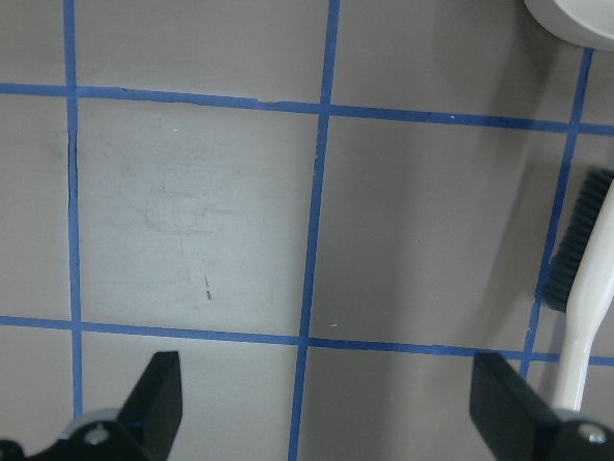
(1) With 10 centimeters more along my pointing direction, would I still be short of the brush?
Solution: yes
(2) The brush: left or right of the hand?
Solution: right
